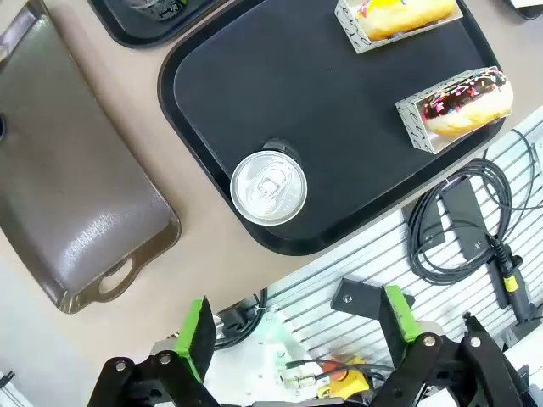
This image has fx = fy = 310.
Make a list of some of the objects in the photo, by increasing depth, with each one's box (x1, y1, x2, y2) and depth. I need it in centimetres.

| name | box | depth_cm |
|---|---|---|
| silver soda can | [230, 150, 307, 226] | 20.7 |
| paper food tray | [335, 0, 463, 53] | 22.6 |
| paper food tray | [396, 68, 489, 153] | 25.4 |
| black serving tray | [88, 0, 227, 48] | 27.6 |
| black serving tray | [158, 0, 503, 255] | 28.7 |
| brown tray with handles | [0, 0, 181, 313] | 34.7 |

